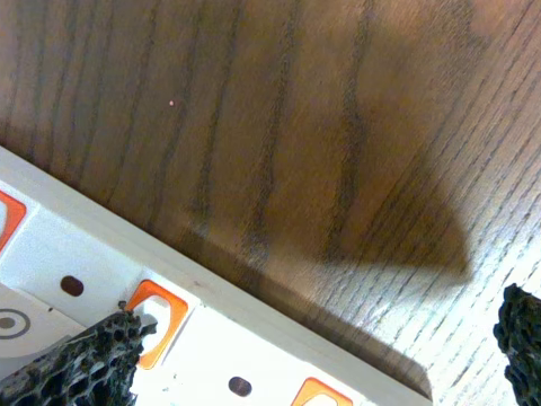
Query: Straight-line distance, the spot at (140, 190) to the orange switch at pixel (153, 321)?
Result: It comes to 4.2 centimeters.
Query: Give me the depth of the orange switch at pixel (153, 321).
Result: Looks like 10.4 centimeters.
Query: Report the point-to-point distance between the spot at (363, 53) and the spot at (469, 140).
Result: Around 3.8 centimeters.
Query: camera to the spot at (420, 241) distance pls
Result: Close to 10.5 centimeters.
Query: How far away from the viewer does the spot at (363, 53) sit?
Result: The camera is 9.8 centimeters from the spot at (363, 53).
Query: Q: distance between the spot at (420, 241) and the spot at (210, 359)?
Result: Just about 6.9 centimeters.
